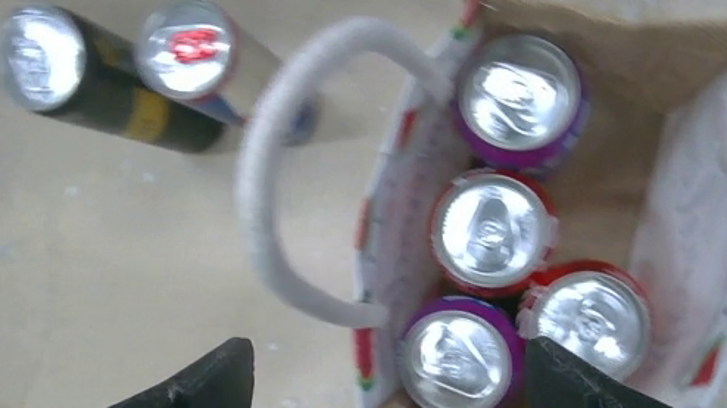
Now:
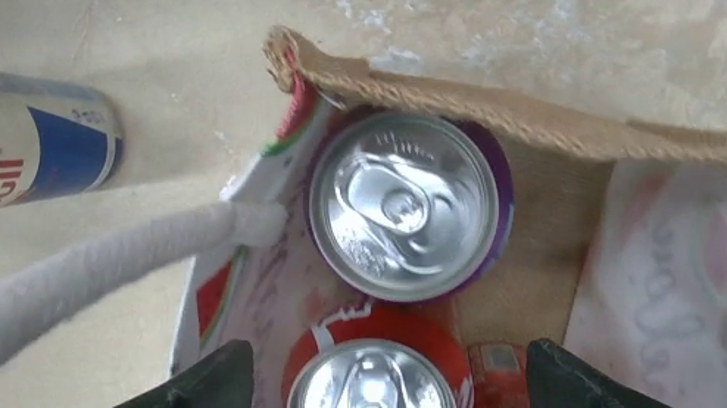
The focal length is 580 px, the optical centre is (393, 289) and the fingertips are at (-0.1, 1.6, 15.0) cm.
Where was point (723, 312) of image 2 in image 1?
[720, 150]
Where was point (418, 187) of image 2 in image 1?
[529, 82]
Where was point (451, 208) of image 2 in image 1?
[549, 94]
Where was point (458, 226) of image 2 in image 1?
[553, 105]
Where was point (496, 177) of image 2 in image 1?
[580, 77]
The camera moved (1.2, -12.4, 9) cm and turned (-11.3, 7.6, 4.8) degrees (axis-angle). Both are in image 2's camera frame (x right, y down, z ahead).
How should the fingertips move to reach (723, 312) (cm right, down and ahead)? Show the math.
Match in image 1: (720, 150)
Lens distortion: small
With the camera's turn undone = (720, 150) rotated by (11.3, -7.6, -4.8) degrees = (627, 10)
Parallax in y = 10 − 312 = -302 px
Pixels from centre = 10 − 289 = -279 px
Depth = (focal length × move down − pixels from centre × move ahead) ÷ parallax = (580 × (-12.4) − (-279) × 9) ÷ (-302) = (-7192 − (-2511)) ÷ (-302) = -4681 ÷ (-302) = 15.5 cm
Right of the camera = (x − centre x) × depth ÷ focal length = (723 − 393) × 15.5 ÷ 580 = 8.8 cm
Down from the camera = (y − centre y) × depth ÷ focal length = (312 − 289) × 15.5 ÷ 580 = 0.6 cm
Offset = (right, down, depth) − fingertips = (8.8, 0.6, 15.5) − (-0.1, 1.6, 15.0) = (8.9, -1.0, 0.5) cm
Is that point where the fingertips would close? no
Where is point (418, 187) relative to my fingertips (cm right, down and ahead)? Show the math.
Match in image 1: (529, 82)
Lens distortion: small
With the camera's turn undone = (529, 82) rotated by (11.3, -7.6, -4.8) degrees = (435, -61)
Parallax in y = -61 − 187 = -248 px
Pixels from centre = -61 − 289 = -350 px
Depth = (focal length × move down − pixels from centre × move ahead) ÷ parallax = (580 × (-12.4) − (-350) × 9) ÷ (-248) = (-7192 − (-3150)) ÷ (-248) = -4042 ÷ (-248) = 16.3 cm
Right of the camera = (x − centre x) × depth ÷ focal length = (418 − 393) × 16.3 ÷ 580 = 0.7 cm
Down from the camera = (y − centre y) × depth ÷ focal length = (187 − 289) × 16.3 ÷ 580 = -2.9 cm
Offset = (right, down, depth) − fingertips = (0.7, -2.9, 16.3) − (-0.1, 1.6, 15.0) = (0.8, -4.5, 1.3) cm
Is that point where the fingertips would close? no
